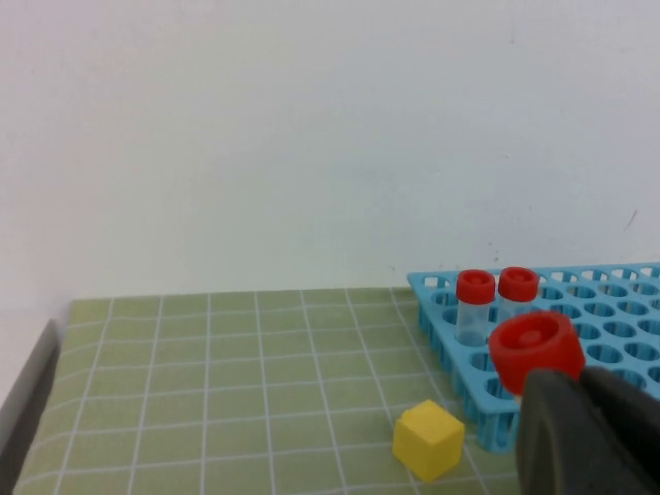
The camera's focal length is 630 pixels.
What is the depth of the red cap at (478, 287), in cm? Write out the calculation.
Real size ≈ 2.9 cm
Endpoints: (457, 287), (494, 287)
Size in the image = 494 − 457 = 37 px
Distance from the camera = focal length × real size / size in the image = 630 × 2.9 / 37 = 49.4 cm
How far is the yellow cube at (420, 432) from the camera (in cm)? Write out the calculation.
Real size ≈ 5.4 cm
Endpoints: (401, 416), (457, 464)
Size in the image = √((457 − 401)² + (464 − 416)²) = 74 px
Distance from the camera = focal length × real size / size in the image = 630 × 5.4 / 74 = 46.0 cm
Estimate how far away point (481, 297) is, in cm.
49.6
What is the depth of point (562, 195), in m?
0.688
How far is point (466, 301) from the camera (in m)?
0.504
